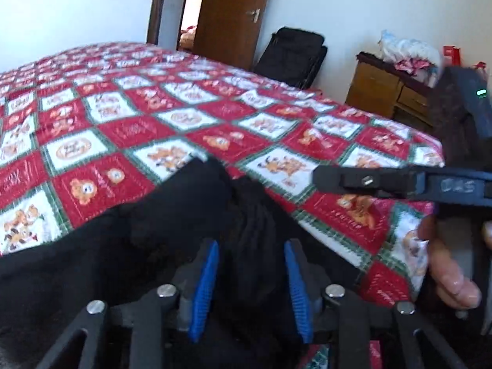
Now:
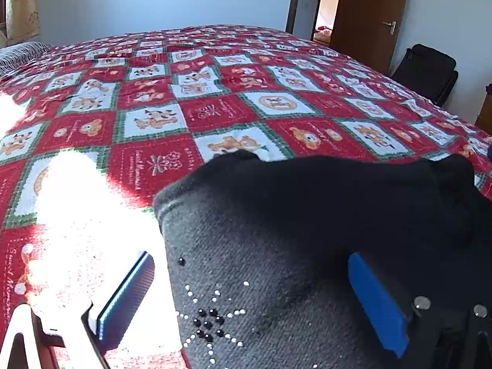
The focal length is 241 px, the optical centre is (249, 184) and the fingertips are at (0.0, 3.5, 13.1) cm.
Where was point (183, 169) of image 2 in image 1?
out of view
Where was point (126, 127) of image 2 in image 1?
out of view
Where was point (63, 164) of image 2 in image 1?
out of view
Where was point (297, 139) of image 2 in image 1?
[72, 195]
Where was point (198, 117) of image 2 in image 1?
[4, 190]
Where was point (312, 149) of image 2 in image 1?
[84, 205]
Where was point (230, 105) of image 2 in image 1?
[31, 166]
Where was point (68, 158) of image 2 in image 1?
out of view
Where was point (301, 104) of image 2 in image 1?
[97, 142]
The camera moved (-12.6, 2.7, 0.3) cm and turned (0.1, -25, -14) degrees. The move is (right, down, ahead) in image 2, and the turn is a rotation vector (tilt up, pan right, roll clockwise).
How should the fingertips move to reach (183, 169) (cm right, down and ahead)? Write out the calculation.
Same point in image 1: out of view, so can't triangulate
Depth: about 19.6 cm
Right of the camera: about -5.5 cm
Down from the camera: about -1.3 cm
From the fingertips = (right, down, depth) - fingertips = (-5.5, -1.3, 19.6) - (0.0, 3.5, 13.1) = (-5.5, -4.8, 6.5) cm
Would the fingertips close on that exact spot? no
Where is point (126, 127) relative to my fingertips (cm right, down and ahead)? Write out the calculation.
Same point in image 1: out of view, so can't triangulate
Depth: about 24.1 cm
Right of the camera: about -13.8 cm
Down from the camera: about -6.4 cm
From the fingertips = (right, down, depth) - fingertips = (-13.8, -6.4, 24.1) - (0.0, 3.5, 13.1) = (-13.8, -9.9, 11.0) cm
Would the fingertips close on that exact spot? no
